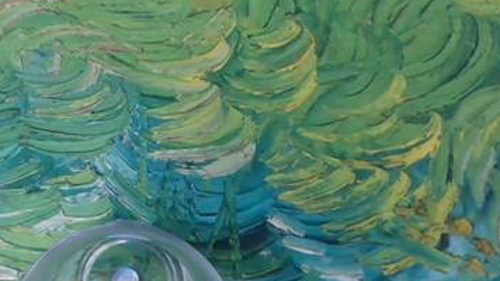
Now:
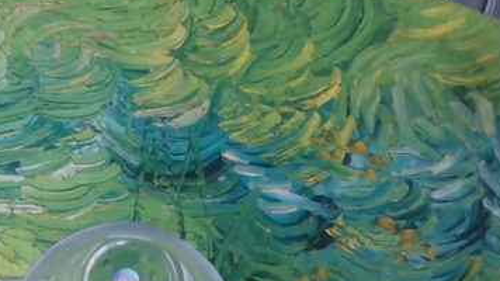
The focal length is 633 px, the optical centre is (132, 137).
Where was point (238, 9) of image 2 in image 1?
[303, 24]
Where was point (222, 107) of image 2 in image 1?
[272, 155]
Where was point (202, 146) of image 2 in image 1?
[241, 207]
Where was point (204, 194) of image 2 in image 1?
[238, 273]
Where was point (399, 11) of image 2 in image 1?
out of view
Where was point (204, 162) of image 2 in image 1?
[242, 228]
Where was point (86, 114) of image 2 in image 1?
[86, 150]
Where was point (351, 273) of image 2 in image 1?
out of view
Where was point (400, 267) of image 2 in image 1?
out of view
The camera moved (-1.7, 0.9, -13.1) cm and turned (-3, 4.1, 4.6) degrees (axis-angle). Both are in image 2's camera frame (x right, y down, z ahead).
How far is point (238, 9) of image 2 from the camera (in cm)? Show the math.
Same point in image 1: (303, 24)
Lens distortion: small
Corrected for the turn = (303, 24) rotated by (3, -4.1, -4.6) degrees = (246, -20)
Shift in y = -20 - 9 = -29 px
Pixels from centre = -20 - 137 = -157 px
Depth = (focal length * move down - pixels from centre * move ahead) / shift = (633 * 0.9 - (-157) * (-13.1)) / (-29) = (569.7 - 2056.7) / (-29) = -1487 / (-29) = 51.3 cm
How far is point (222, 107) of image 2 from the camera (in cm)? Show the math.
Same point in image 1: (272, 155)
Lens distortion: small
Corrected for the turn = (272, 155) rotated by (3, -4.1, -4.6) degrees = (225, 113)
Shift in y = 113 - 107 = 6 px, too small to triangulate
Depth by eye ~ 51.1 cm
